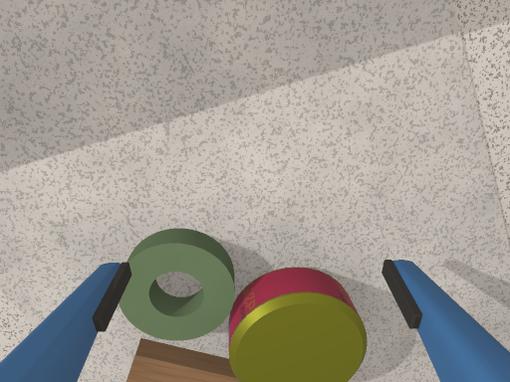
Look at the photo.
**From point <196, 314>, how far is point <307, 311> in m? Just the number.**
0.067

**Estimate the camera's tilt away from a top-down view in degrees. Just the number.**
20

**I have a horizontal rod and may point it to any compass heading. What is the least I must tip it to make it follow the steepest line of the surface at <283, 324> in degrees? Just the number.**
0

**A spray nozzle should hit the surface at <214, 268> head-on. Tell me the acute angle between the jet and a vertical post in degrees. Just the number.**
0

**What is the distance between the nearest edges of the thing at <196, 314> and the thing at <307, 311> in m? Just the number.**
0.004

